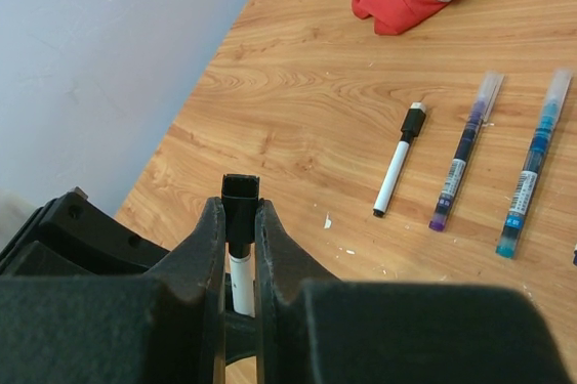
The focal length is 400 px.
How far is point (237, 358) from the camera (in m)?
0.189
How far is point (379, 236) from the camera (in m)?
0.334
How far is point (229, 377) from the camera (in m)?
0.375
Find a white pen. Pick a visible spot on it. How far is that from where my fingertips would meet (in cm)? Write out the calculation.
Where the fingertips would meet: pixel (228, 207), depth ≈ 14.9 cm
White pen: pixel (416, 114), depth ≈ 35.4 cm
Forward = object depth − fingertip depth = 35.4 − 14.9 = 20.5 cm
Right of the fingertips ≈ 15.8 cm
Down from the fingertips ≈ -5.6 cm
Distance = √(forward² + right² + down²) = √(20.5² + 15.8² + (-5.6)²) = 26.5 cm
